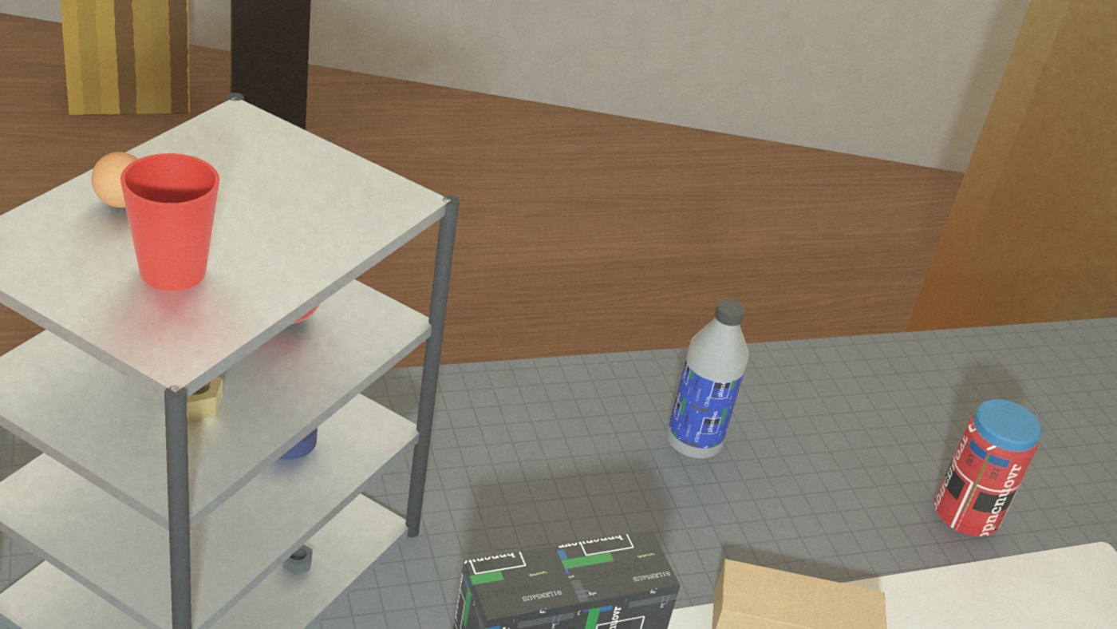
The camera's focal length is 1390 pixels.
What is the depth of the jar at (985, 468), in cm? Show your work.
Real size ~ 15.4 cm
Endpoints: (956, 530), (1017, 405)
Apparent size = sqrt((1017 - 956)**2 + (530 - 405)**2) = 139 px
Depth = focal length * real size / apparent size = 1390 * 15.4 / 139 = 154.0 cm
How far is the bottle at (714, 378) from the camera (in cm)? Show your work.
Real size ~ 6.3 cm
Endpoints: (683, 370), (740, 386)
Apparent size = sqrt((740 - 683)**2 + (386 - 370)**2) = 59 px
Depth = focal length * real size / apparent size = 1390 * 6.3 / 59 = 148.4 cm
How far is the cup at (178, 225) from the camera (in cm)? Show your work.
Real size ~ 9.8 cm
Endpoints: (164, 153), (191, 287)
Apparent size = sqrt((191 - 164)**2 + (287 - 153)**2) = 137 px
Depth = focal length * real size / apparent size = 1390 * 9.8 / 137 = 99.4 cm
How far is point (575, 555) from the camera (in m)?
1.134
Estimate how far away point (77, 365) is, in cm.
112.7
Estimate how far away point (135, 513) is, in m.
1.184
